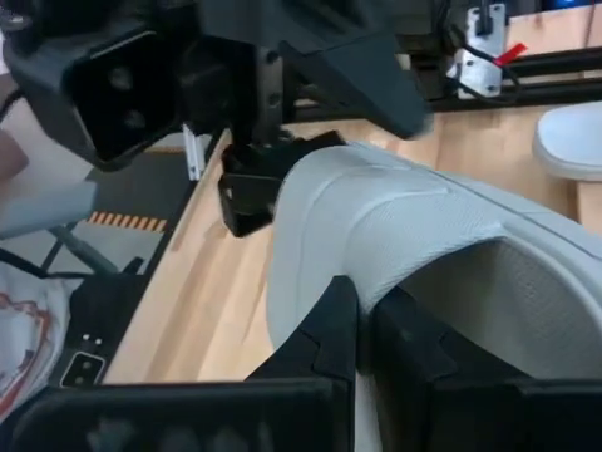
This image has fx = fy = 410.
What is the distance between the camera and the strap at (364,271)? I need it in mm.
Around 95 mm

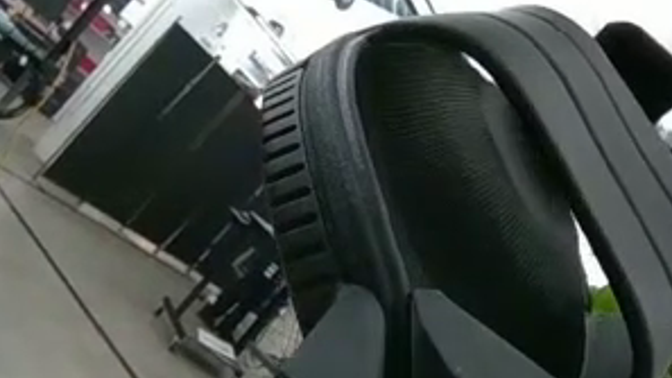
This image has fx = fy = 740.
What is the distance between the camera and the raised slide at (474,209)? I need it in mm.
Around 148 mm

